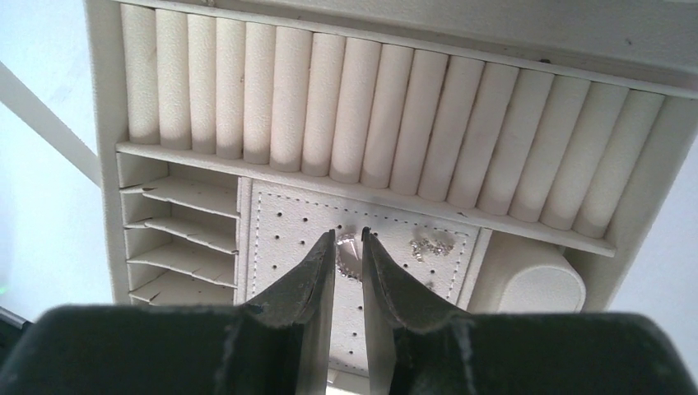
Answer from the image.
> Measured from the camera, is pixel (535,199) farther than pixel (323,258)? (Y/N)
Y
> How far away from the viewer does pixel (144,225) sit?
175 millimeters
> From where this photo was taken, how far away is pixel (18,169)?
272 millimeters
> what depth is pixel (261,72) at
149 millimeters
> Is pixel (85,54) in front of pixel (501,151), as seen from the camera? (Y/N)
N
